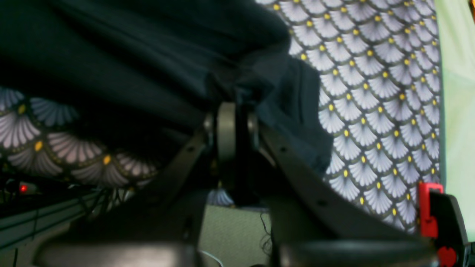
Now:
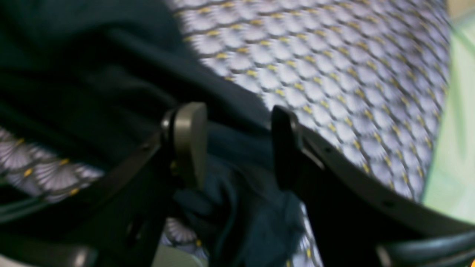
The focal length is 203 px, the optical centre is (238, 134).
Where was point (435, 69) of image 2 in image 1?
out of view
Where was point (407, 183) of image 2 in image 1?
[428, 84]
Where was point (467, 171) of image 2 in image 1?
out of view
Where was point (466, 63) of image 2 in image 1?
out of view
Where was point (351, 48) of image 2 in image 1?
out of view
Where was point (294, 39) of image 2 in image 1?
out of view
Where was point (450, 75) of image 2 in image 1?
out of view
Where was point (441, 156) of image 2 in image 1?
[452, 54]
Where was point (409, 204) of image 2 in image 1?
on the gripper
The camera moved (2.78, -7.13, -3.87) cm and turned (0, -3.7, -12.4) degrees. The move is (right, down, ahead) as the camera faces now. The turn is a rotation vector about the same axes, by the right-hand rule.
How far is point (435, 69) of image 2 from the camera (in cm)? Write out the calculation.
Same point in image 1: out of view, so can't triangulate
Depth ≈ 29.2 cm
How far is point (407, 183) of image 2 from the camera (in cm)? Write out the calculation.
Same point in image 1: (428, 84)
Lens distortion: small
Without the rotation = (428, 84) rotated by (0, 3.7, 12.4) degrees = (461, 127)
Shift in y = 127 − 183 = -56 px
Pixels from centre = 127 − 134 = -7 px
Depth = (focal length × move down − pixels from centre × move ahead) ÷ shift = (203 × (-7.13) − (-7) × (-3.87)) ÷ (-56) = (-1447.39 − 27.09) ÷ (-56) = -1474.48 ÷ (-56) = 26.3 cm
